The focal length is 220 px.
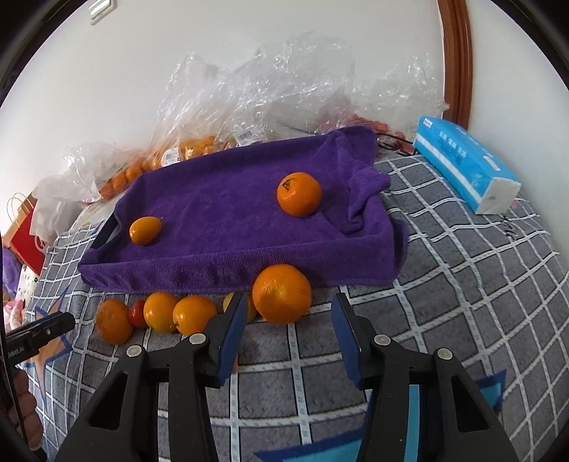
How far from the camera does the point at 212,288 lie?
166 millimetres

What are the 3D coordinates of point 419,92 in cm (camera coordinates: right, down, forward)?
(23.6, -27.1, 27.4)

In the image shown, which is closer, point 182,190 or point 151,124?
point 182,190

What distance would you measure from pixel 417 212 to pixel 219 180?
0.844 feet

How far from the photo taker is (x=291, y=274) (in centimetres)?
13.8

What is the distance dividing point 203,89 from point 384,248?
397mm

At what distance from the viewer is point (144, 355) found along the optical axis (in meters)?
0.060

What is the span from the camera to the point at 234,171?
298 mm

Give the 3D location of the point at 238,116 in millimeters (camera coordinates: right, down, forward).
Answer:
(-82, -203, 306)

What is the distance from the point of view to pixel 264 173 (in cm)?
28.3

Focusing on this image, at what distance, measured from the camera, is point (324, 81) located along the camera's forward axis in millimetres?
235

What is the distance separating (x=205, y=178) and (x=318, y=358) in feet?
0.923

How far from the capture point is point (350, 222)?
0.190 metres

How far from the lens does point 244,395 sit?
112 millimetres

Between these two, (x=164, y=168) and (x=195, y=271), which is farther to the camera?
(x=164, y=168)

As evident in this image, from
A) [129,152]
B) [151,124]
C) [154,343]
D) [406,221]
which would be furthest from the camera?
[151,124]

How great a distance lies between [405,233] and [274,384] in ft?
0.501
